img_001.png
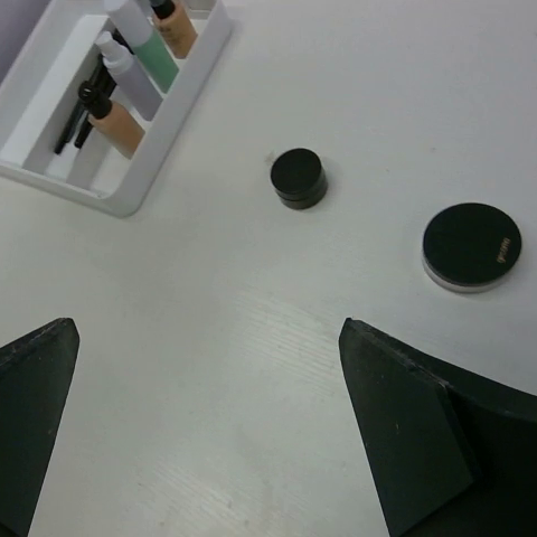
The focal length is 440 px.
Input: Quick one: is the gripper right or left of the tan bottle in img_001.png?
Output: right
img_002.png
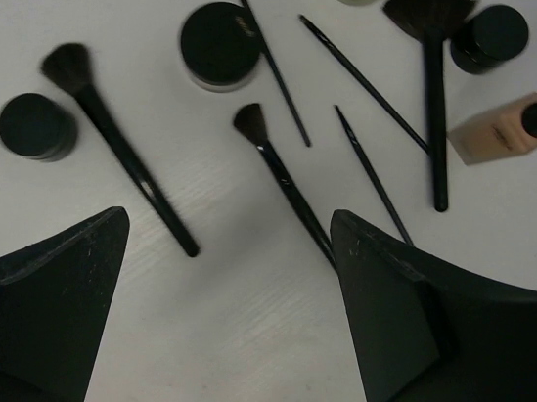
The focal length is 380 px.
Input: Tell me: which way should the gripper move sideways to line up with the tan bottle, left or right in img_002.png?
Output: right
